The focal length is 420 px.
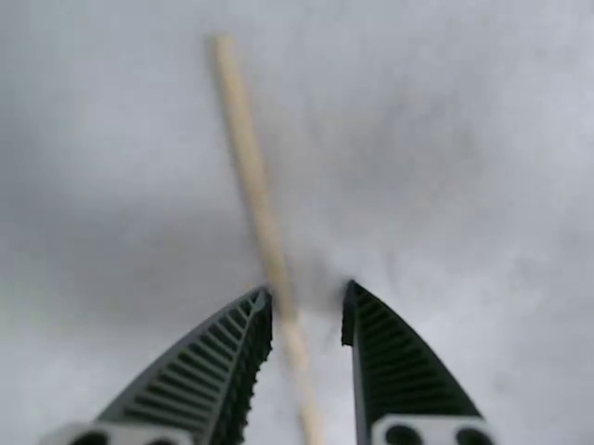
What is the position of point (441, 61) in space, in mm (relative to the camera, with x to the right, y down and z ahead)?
(32, -33, 89)

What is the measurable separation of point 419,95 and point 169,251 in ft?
0.250

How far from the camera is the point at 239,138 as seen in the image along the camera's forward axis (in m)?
0.101

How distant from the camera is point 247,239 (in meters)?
0.116

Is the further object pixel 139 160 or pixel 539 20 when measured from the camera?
pixel 139 160

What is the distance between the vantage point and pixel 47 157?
106 millimetres

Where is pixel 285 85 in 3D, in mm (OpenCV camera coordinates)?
(-1, -30, 95)

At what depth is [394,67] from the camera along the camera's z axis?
0.297 ft

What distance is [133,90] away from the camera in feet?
0.328

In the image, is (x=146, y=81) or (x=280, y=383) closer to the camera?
(x=146, y=81)

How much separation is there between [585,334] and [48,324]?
165 mm

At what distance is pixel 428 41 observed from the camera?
0.087 m

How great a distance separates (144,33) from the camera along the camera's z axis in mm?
95

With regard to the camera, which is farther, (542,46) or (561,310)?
(561,310)

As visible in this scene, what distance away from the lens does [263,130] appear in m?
0.099

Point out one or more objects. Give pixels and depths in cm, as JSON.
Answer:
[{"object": "loose chopstick", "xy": [245, 158], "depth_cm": 10.3}]

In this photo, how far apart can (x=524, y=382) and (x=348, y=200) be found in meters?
0.094
